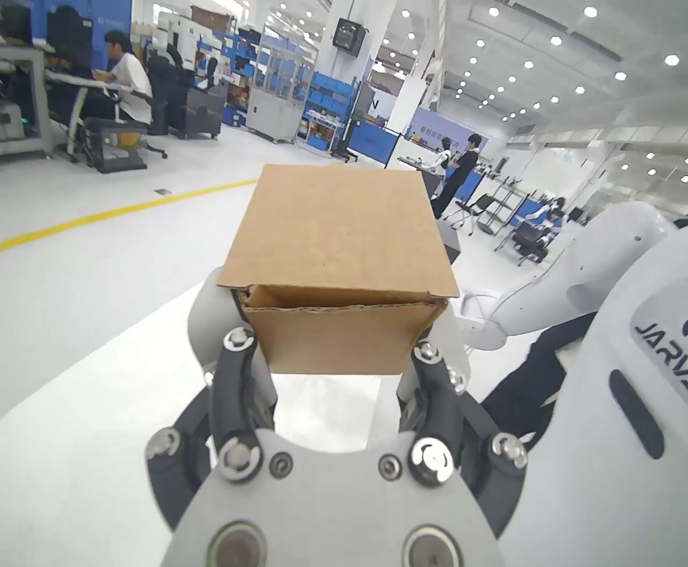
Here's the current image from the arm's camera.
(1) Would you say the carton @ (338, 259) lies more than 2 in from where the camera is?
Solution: yes
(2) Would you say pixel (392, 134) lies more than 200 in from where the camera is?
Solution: yes
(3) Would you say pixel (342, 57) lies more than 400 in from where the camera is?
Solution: no
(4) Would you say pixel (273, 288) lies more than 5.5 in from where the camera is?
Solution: no
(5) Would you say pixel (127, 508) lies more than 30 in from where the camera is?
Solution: no
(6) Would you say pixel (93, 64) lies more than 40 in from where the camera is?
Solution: yes
